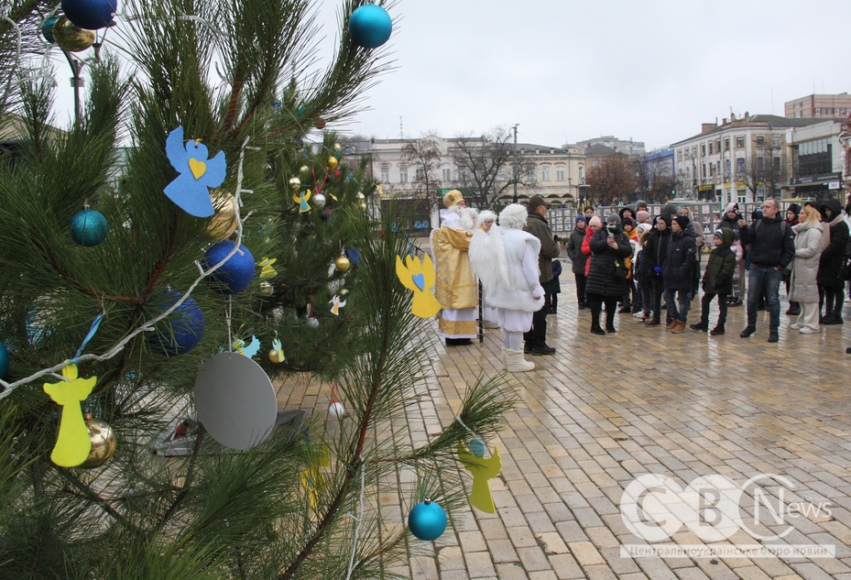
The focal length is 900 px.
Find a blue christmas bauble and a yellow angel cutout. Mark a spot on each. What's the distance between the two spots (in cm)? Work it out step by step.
Blue christmas bauble: pixel (177, 326), depth: about 114.8 cm
Yellow angel cutout: pixel (70, 418), depth: about 107.6 cm
Offset in the image plane: about 15.1 cm
Depth offset = 114.8 - 107.6 = 7.2 cm
Straight-line distance = sqrt(offset in the image plane^2 + depth offset^2) = sqrt(15.1^2 + 7.2^2) = 16.7 cm
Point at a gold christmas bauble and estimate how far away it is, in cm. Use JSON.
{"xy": [99, 443], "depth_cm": 115.3}
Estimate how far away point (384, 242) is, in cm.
116.6
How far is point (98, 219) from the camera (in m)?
1.120
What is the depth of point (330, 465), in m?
1.332
